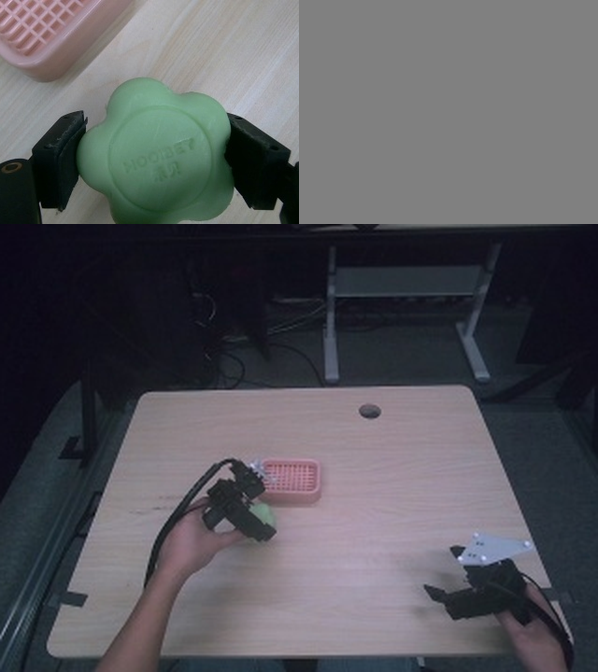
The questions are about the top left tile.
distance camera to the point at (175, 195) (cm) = 8
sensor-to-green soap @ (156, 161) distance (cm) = 7
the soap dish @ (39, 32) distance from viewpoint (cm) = 14
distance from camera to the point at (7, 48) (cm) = 13
